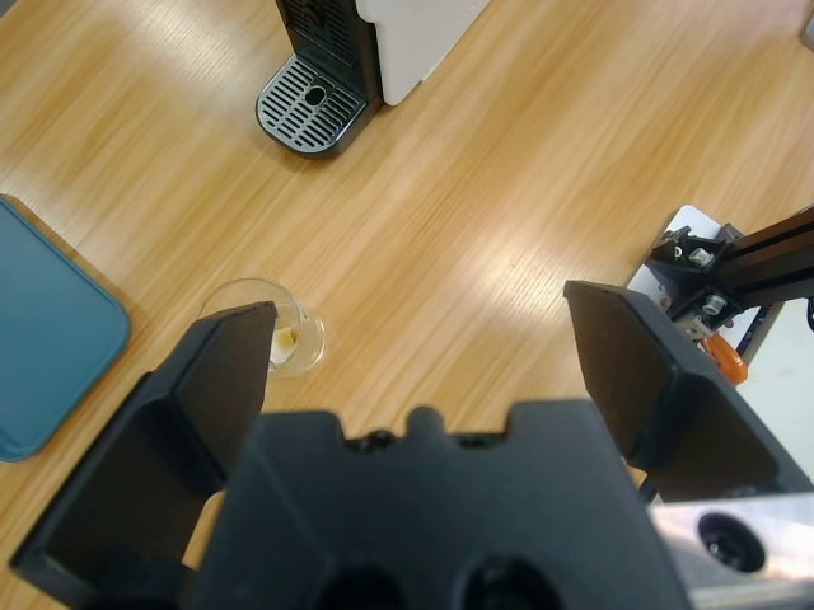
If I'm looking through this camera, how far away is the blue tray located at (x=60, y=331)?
33.2 cm
